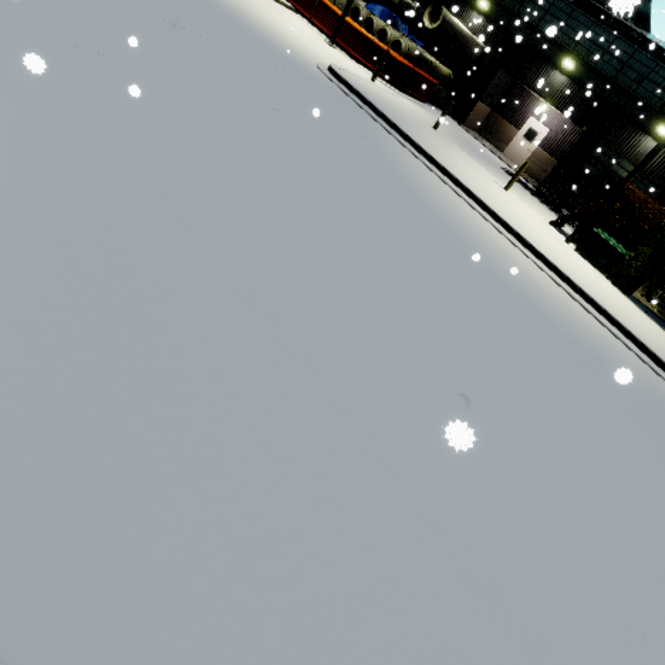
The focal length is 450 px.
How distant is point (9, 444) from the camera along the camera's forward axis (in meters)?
2.61

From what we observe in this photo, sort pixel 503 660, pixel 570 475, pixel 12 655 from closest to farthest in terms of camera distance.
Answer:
pixel 12 655, pixel 503 660, pixel 570 475

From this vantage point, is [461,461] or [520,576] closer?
[520,576]

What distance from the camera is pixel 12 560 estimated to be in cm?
223

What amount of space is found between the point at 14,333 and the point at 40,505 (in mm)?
1252

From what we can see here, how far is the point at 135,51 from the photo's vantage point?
8084 millimetres

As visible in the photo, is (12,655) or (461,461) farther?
(461,461)

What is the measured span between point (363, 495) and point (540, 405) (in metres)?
3.91

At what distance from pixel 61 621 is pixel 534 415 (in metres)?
5.58

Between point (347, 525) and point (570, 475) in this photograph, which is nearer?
point (347, 525)

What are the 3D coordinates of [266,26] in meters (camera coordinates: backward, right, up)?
(-16.66, -2.26, 10.76)

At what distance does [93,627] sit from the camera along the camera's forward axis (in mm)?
2184

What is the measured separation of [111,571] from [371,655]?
159 cm

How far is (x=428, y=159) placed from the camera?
1437cm

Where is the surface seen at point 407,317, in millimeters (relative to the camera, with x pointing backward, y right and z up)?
(-6139, 1033, 193)

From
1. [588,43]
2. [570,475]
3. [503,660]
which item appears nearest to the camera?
[503,660]

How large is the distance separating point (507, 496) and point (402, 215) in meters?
6.34

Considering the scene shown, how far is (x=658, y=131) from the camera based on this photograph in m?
21.3

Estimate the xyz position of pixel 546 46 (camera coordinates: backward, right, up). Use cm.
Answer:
(-2274, 1076, 1427)

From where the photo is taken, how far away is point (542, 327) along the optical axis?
348 inches

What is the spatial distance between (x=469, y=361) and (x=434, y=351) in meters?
0.68

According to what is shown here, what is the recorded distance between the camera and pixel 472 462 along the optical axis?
14.9ft

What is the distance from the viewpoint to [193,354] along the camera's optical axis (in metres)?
3.75
